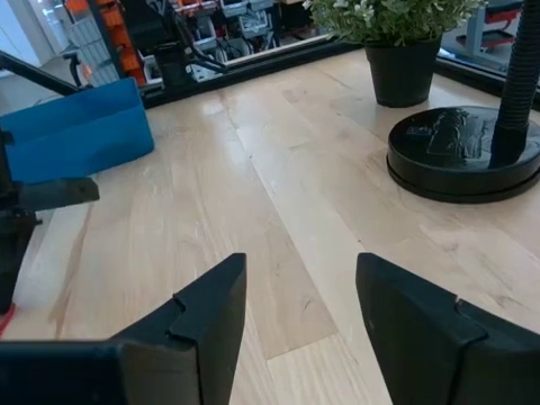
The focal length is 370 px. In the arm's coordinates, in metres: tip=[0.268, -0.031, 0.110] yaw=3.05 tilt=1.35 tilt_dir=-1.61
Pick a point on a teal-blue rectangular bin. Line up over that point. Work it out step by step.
Teal-blue rectangular bin: pixel (81, 134)
Going straight down, the gripper lands: below the image
Error right in the image: about -0.253 m
Error up in the image: about 0.333 m
Image right, in the arm's axes = (cos(yaw), sin(yaw)) = (cos(3.05), sin(3.05)) = (-0.996, 0.091)
Image up, in the arm's axes = (-sin(yaw), cos(yaw)) = (-0.091, -0.996)
Move = error right * image right + error up * image up = -0.253 * (-0.996, 0.091) + 0.333 * (-0.091, -0.996) = (0.222, -0.355) m
New position = tip + move = (0.268, -0.031) + (0.222, -0.355) = (0.490, -0.386) m
Length of the move = sqrt(0.222^2 + (-0.355)^2) = 0.419 m
Lined up before moving (within 0.02 m)? 0.419 >= 0.02, so no
